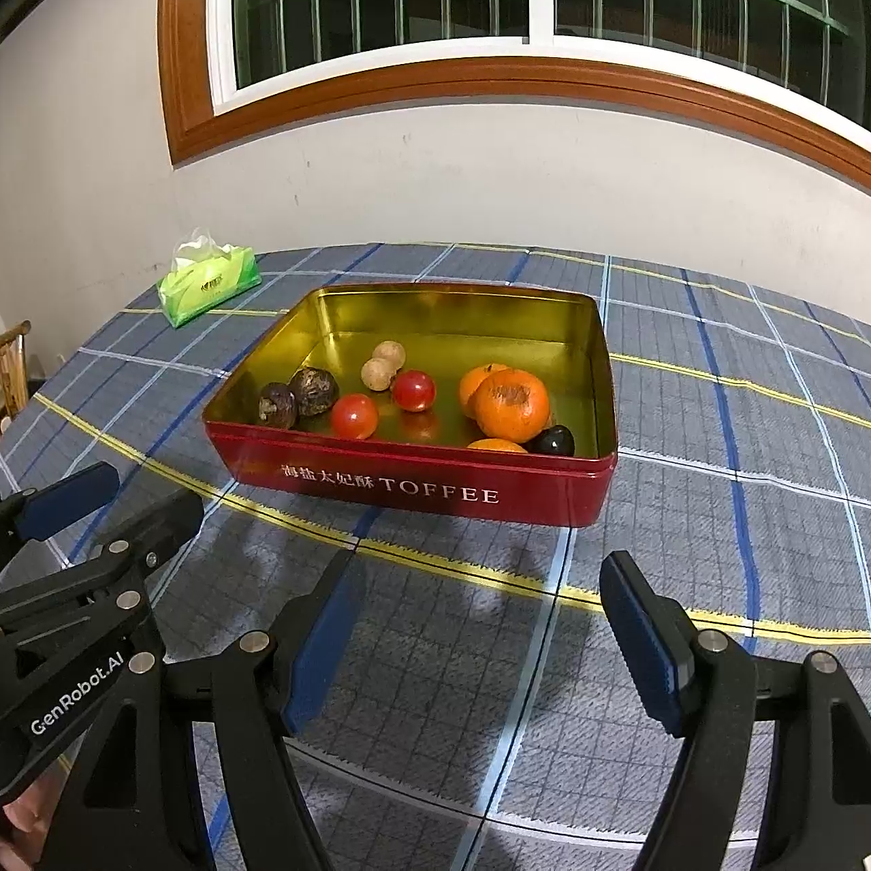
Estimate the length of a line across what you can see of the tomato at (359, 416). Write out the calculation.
Real size ≈ 3.0 cm
Edge pixels: (330, 416), (378, 416)
Size in pixels = 378 - 330 = 48 px
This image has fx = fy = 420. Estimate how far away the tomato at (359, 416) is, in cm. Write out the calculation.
Distance = focal length × real size / size in pixels = 420 × 3.0 / 48 = 26.2 cm
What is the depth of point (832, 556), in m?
0.190
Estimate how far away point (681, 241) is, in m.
0.553
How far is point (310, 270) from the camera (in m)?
0.489
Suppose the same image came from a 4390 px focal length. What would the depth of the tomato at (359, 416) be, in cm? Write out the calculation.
Distance = focal length × real size / size in pixels = 4390 × 3.0 / 48 = 274.4 cm
